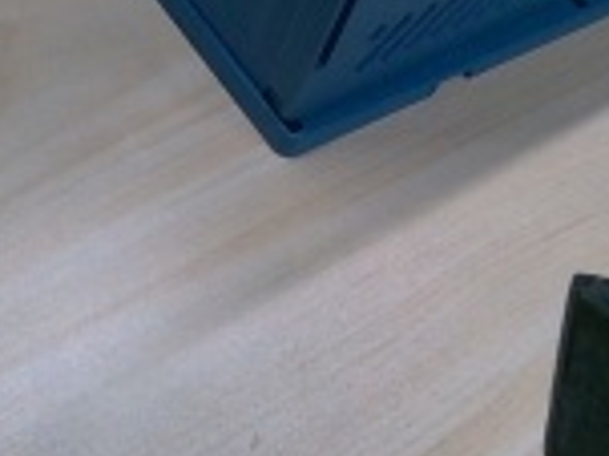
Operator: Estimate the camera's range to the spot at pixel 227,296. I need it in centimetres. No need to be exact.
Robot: 15 centimetres
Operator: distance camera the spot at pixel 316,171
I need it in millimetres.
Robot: 172 millimetres
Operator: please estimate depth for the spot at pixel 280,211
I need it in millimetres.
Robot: 164 millimetres
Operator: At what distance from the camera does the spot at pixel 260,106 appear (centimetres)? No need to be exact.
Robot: 17 centimetres
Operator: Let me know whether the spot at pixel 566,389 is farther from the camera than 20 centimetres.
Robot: no
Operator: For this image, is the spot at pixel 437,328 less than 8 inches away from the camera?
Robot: yes
